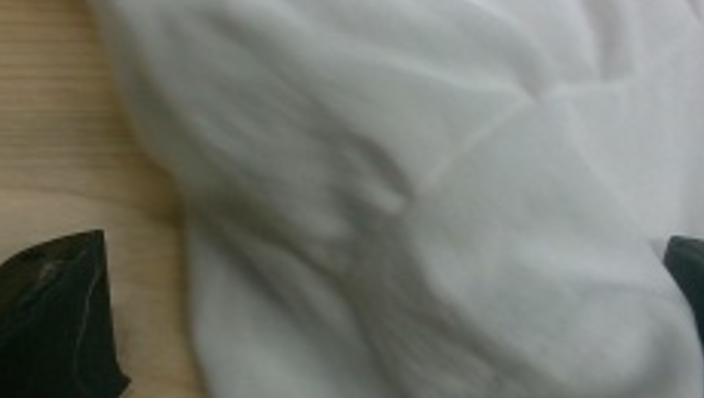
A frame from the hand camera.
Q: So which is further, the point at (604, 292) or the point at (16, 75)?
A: point at (16, 75)
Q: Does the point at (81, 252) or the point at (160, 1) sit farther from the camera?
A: point at (160, 1)
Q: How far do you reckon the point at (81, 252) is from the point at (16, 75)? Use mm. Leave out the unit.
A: 54
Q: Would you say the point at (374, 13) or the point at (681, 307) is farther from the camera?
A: point at (374, 13)
